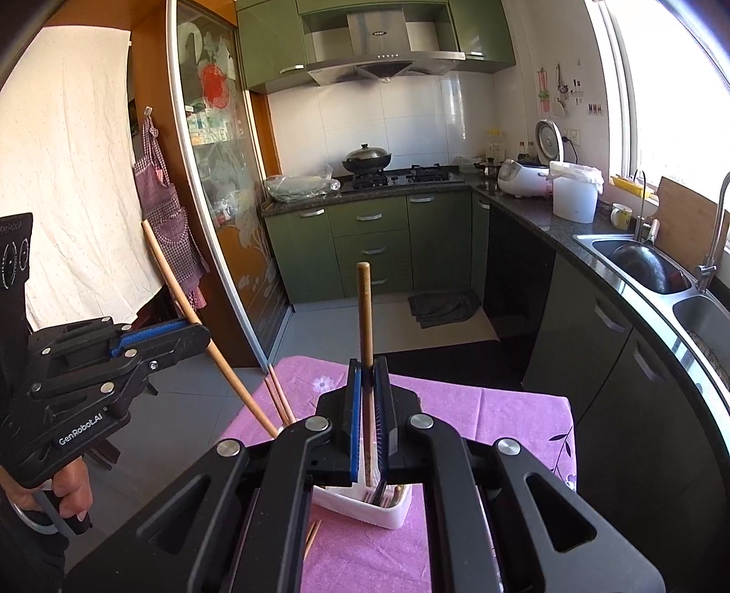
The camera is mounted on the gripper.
Is distance camera to the point at (212, 131) smaller than 2 metres? Answer: yep
Is distance camera to the point at (357, 78) smaller than 2.8 metres? Answer: yep
Is distance camera to the point at (366, 200) smaller than 0.75 metres? Answer: nope
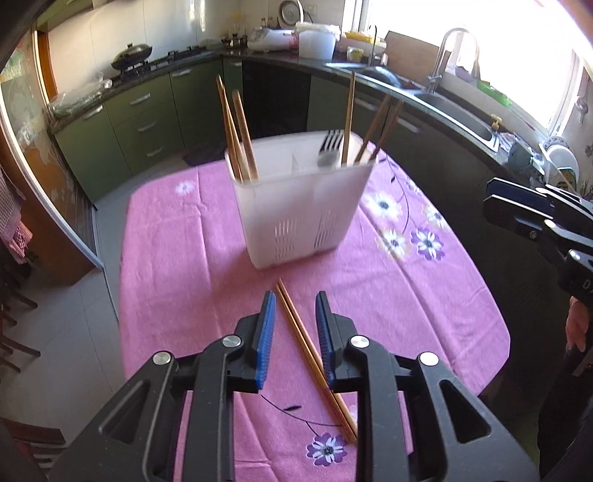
Is distance camera to the point at (451, 151) smaller than 0.4 metres? Answer: nope
Is distance camera to the point at (142, 281) smaller than 0.6 metres? Answer: yep
Is distance camera to the point at (352, 299) smaller than 0.2 metres? Answer: nope
